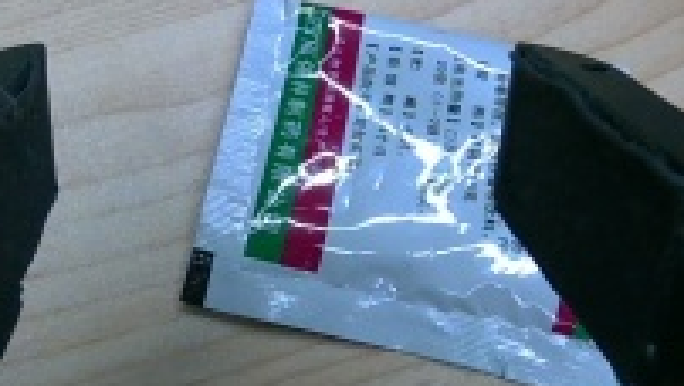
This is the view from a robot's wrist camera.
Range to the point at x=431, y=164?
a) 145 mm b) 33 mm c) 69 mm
a
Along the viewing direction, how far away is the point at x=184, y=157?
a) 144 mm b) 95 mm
a
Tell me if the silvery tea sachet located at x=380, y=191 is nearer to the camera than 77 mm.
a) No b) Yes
a
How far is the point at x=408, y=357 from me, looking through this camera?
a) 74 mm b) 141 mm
b
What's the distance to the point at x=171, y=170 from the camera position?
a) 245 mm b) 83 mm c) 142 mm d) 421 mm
c
